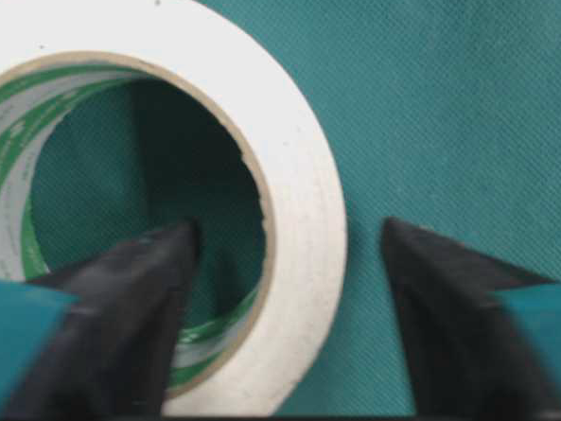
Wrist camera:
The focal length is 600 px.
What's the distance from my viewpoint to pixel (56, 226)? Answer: 0.188 m
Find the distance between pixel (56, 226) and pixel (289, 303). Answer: 0.090 m
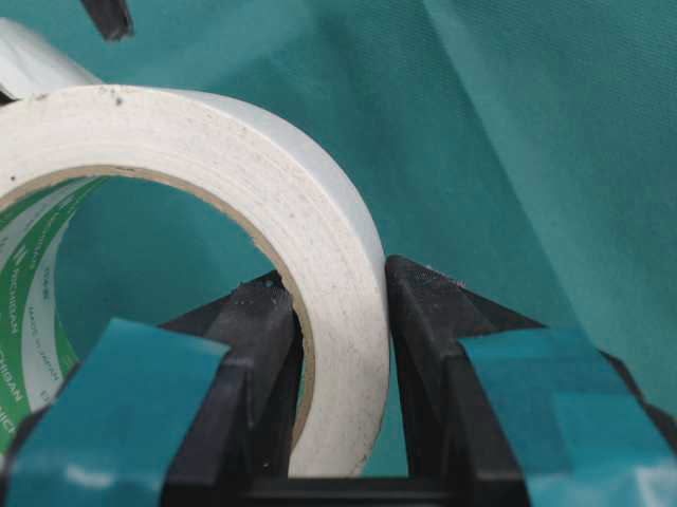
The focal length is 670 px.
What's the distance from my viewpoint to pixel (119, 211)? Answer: 0.322 m
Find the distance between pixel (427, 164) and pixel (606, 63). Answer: 0.083 m
